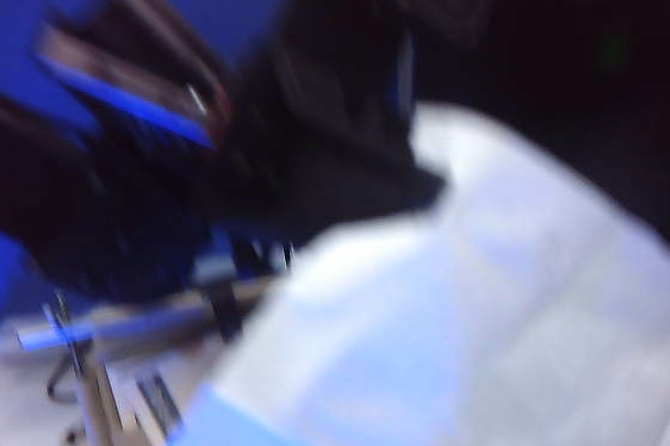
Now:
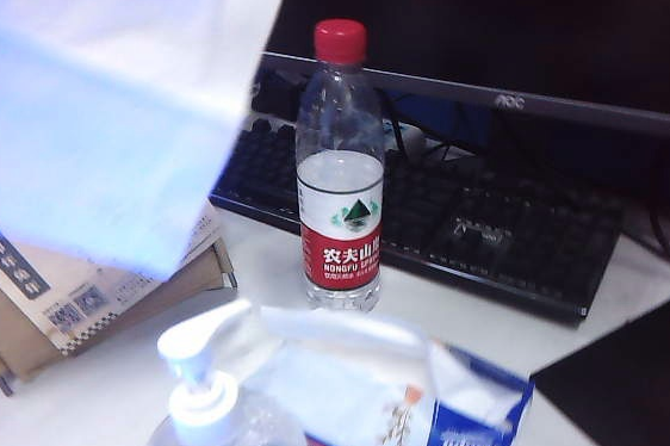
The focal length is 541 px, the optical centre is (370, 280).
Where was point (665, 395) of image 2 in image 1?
out of view
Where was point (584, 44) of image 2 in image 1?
out of view
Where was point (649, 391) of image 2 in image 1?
out of view
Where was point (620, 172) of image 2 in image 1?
out of view
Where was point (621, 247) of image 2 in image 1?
out of view
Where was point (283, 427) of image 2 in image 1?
out of view
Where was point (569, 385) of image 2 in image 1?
out of view
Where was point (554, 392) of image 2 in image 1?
out of view
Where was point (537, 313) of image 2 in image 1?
out of view
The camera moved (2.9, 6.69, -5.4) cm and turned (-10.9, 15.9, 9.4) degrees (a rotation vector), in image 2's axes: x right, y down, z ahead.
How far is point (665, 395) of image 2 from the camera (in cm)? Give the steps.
Match in image 1: out of view, so can't triangulate
Depth: about 39.2 cm
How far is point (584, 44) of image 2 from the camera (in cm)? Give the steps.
Match in image 1: out of view, so can't triangulate
Depth: about 40.9 cm
